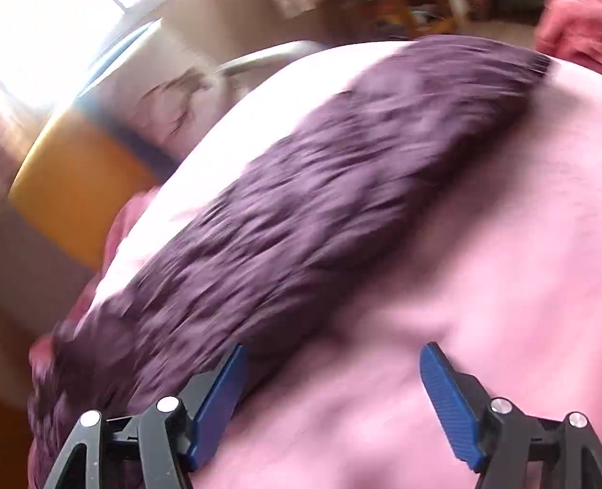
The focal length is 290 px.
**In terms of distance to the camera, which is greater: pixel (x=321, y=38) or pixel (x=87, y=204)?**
Pixel (x=321, y=38).

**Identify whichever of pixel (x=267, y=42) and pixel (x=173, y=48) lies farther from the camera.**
Pixel (x=267, y=42).

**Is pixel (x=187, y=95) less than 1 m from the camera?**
Yes.

